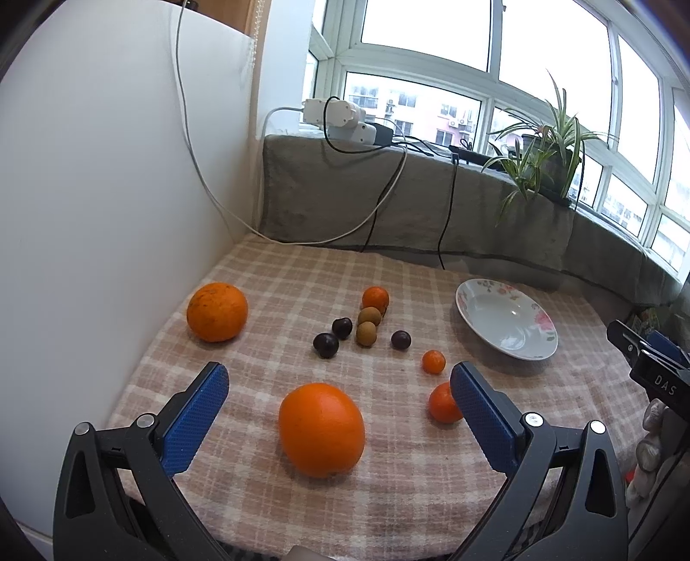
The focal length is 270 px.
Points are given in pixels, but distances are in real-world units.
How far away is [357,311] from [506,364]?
0.216 metres

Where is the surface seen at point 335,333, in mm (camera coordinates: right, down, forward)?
(-6, 54, 307)

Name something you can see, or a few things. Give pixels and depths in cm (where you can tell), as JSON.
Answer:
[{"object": "large orange", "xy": [321, 430], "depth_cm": 15.4}, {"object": "white panel", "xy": [108, 194]}]

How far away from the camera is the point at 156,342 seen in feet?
0.829

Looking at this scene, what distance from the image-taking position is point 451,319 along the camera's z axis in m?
0.356

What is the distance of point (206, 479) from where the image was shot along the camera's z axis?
14.9 centimetres

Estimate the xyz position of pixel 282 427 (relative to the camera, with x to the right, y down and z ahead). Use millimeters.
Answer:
(-41, 99, 166)

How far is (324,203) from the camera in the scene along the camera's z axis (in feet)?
1.539

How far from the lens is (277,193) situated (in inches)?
18.36

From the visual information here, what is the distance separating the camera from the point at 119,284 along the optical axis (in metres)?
0.196

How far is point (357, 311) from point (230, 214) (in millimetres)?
269

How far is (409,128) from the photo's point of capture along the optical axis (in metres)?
1.047

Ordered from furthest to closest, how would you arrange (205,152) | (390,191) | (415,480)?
(390,191), (205,152), (415,480)

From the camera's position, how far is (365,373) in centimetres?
26.5

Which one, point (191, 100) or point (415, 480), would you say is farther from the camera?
point (191, 100)

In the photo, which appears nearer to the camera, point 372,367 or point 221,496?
point 221,496

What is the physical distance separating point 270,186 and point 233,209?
86 mm

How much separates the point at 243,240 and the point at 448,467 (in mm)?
476
